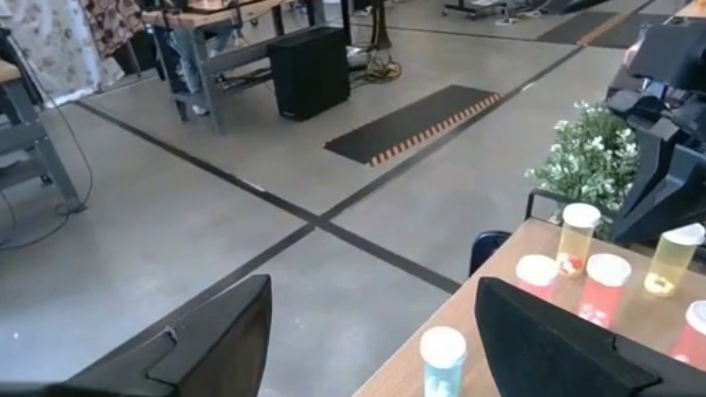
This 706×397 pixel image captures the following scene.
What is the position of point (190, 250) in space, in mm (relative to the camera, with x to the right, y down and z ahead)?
(-786, 252, 2117)

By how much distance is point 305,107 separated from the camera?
11.130 ft

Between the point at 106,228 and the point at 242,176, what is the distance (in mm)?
801

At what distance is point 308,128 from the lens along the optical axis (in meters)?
3.238

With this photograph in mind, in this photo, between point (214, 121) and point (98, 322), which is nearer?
point (98, 322)

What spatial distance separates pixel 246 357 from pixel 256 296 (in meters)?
0.013

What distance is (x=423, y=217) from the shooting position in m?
2.176

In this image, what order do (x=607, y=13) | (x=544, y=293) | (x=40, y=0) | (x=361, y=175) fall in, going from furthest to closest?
(x=607, y=13) > (x=40, y=0) > (x=361, y=175) > (x=544, y=293)

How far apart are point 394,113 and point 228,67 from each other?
4.303ft

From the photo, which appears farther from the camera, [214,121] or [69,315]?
[214,121]

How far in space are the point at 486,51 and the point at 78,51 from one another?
387.4 cm

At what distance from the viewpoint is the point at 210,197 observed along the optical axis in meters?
2.530

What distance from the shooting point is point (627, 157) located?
0.490 m

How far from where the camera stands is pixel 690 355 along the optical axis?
0.278 m

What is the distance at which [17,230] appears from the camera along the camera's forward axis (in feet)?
7.892

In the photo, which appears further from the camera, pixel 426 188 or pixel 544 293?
pixel 426 188

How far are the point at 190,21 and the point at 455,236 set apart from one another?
7.689 feet

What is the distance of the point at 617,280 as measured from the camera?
1.018 feet

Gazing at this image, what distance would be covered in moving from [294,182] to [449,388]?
2.372 meters

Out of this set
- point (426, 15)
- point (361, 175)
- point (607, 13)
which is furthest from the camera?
point (426, 15)

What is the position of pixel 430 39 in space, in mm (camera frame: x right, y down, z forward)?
(851, -1749, 5000)

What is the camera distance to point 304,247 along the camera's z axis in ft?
6.776

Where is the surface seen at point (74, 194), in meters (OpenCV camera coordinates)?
(-1.611, -0.024, 2.524)
